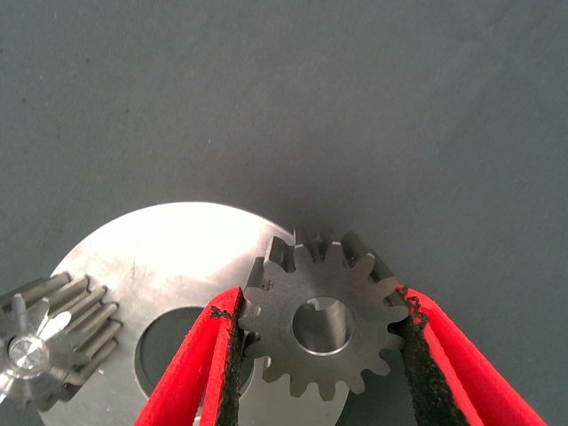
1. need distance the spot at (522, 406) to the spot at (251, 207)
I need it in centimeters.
My estimate is 11.0 cm.
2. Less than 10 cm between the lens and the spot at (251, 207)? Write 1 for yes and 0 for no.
0
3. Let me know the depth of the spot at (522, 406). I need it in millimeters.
60 mm, roughly.
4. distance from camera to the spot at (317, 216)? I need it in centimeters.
Maybe 15.0 cm.
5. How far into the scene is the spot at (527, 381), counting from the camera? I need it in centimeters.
Its depth is about 16.5 cm.
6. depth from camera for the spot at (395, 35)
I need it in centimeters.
14.5 cm from the camera.
